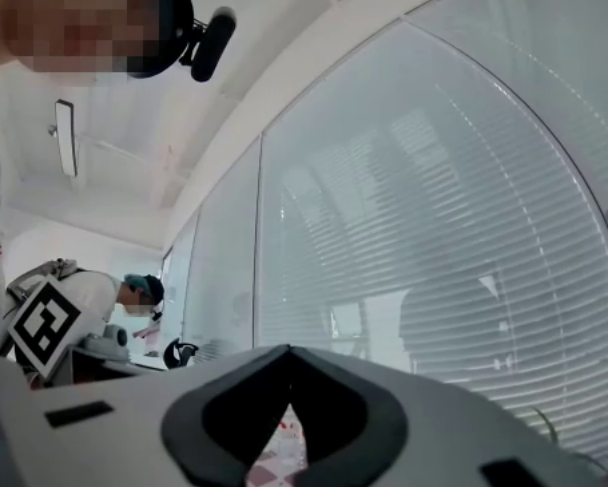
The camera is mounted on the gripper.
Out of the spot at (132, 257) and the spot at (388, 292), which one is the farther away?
The spot at (132, 257).
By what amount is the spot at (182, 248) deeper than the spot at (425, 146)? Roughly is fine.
149 centimetres.
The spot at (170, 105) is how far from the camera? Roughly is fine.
174 centimetres.
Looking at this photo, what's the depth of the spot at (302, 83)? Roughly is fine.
105 centimetres.
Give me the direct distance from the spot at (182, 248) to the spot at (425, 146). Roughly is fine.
224 centimetres.
